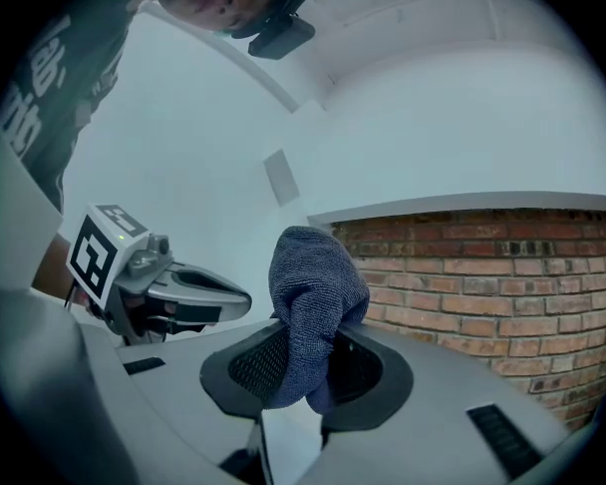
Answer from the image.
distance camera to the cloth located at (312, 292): 0.085 m
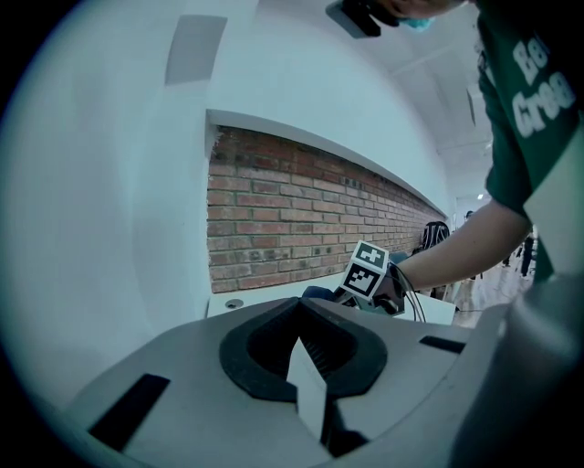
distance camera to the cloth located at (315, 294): 0.324 m
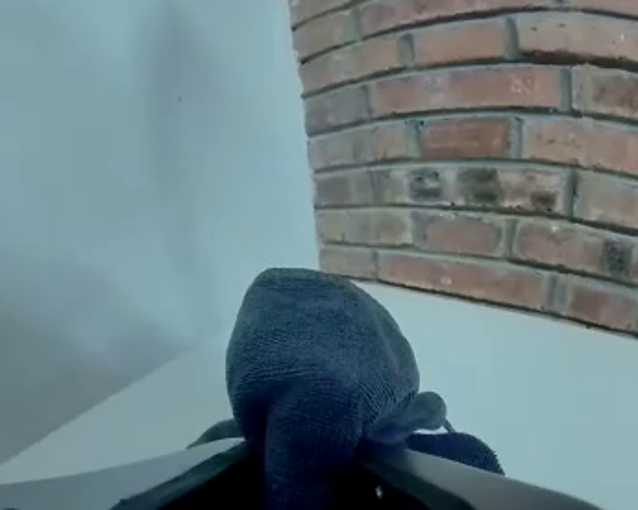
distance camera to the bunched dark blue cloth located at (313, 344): 0.094 m
